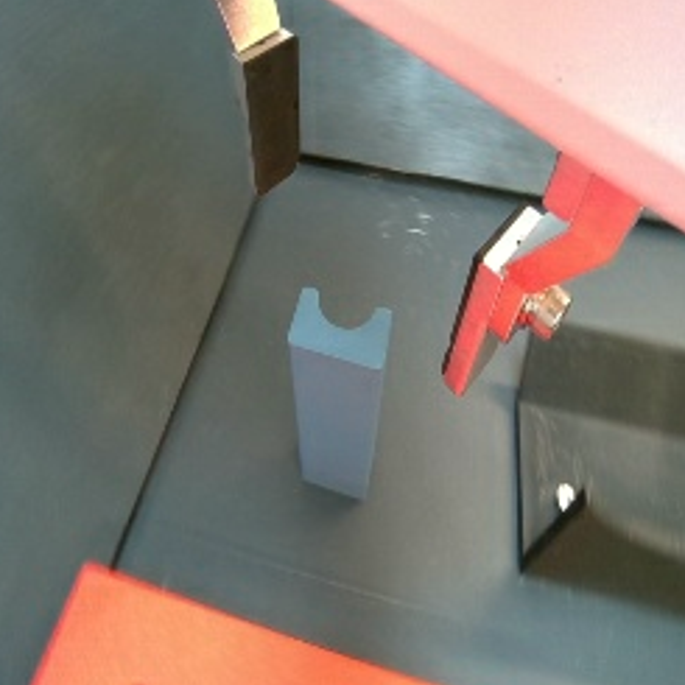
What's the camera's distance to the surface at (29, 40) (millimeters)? 235
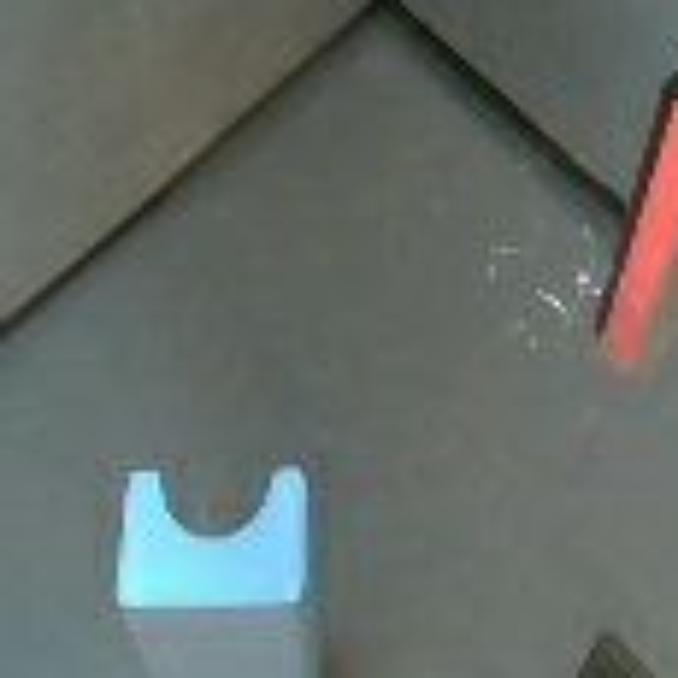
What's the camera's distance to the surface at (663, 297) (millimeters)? 126
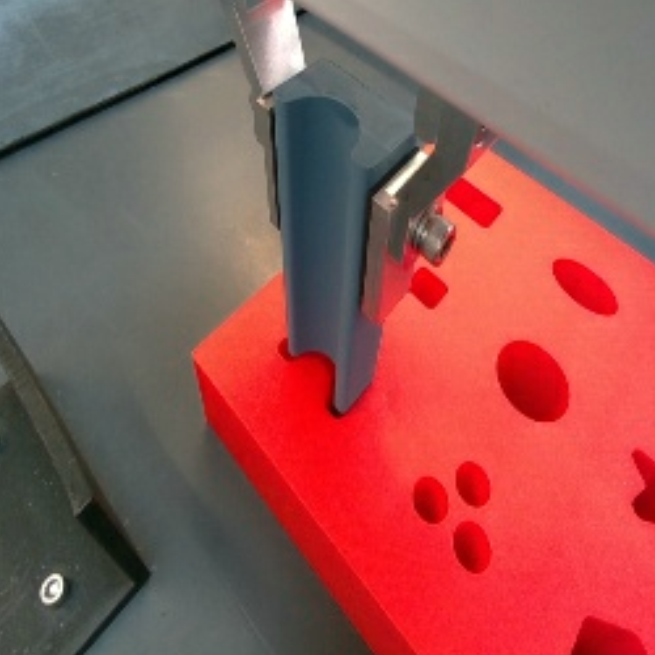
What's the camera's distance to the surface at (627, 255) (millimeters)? 251
